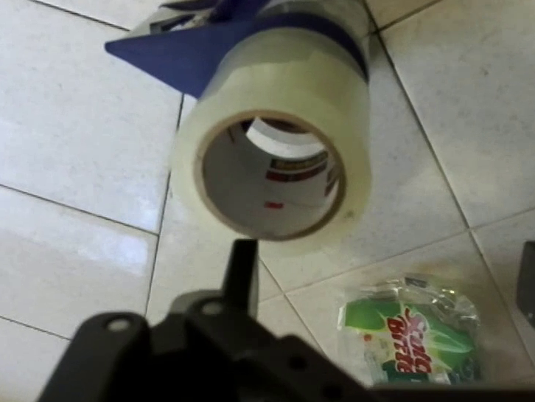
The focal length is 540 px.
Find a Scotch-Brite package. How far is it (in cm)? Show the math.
Position in the image: (407, 322)
Endpoints: (339, 329), (476, 329)
Size in pixels = 476 - 339 = 137 px
Actual size ≈ 7.1 cm
Distance from the camera = focal length · actual size / size in pixels = 540 · 7.1 / 137 = 28.0 cm
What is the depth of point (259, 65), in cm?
15.9
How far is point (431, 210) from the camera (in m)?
0.264
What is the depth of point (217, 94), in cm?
15.2
